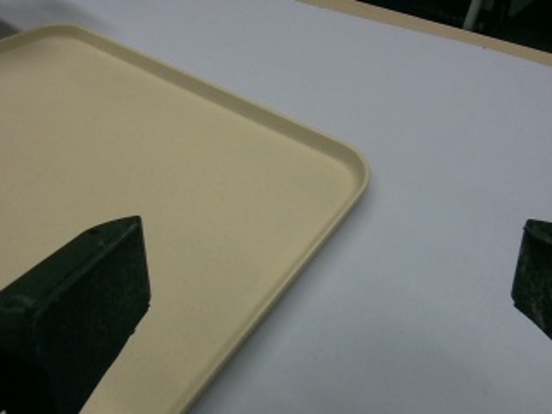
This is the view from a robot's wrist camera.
the spot at column 357, row 209 z distance from camera = 24 cm
sensor-to-spot at column 237, row 54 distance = 38 cm
the spot at column 214, row 359 observed depth = 18 cm
lens-to-spot at column 83, row 382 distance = 7 cm
depth to the spot at column 2, row 62 = 36 cm
spatial distance the spot at column 214, row 359 to the spot at column 271, row 214 = 9 cm
point-to-point distance the spot at column 83, row 382–the spot at column 237, row 54 = 36 cm
distance camera to the spot at column 109, row 247 = 8 cm
